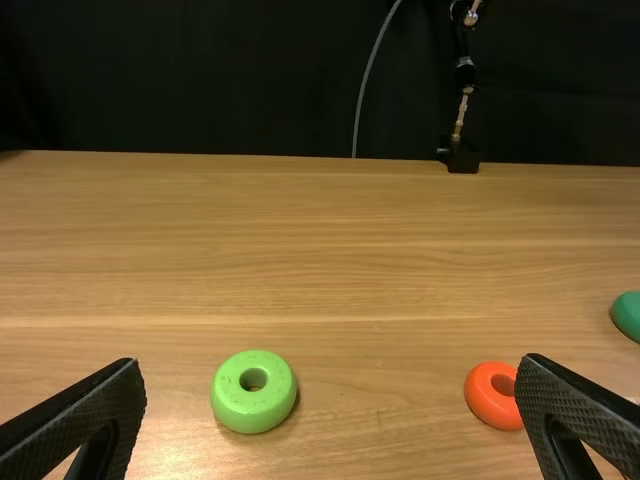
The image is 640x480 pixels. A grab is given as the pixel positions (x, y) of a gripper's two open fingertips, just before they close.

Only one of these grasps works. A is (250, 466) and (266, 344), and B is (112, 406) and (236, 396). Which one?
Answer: A

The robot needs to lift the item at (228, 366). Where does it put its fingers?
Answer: [[194, 403], [312, 390]]

